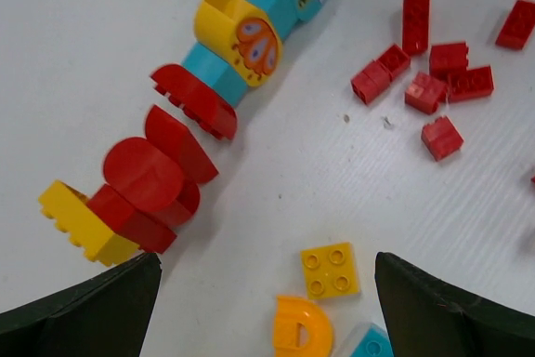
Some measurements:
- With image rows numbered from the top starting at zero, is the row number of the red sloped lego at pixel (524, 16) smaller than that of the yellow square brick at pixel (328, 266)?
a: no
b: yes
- b
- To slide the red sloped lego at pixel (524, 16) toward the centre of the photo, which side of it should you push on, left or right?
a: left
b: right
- b
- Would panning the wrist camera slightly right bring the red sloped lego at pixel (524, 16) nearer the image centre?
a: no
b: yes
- b
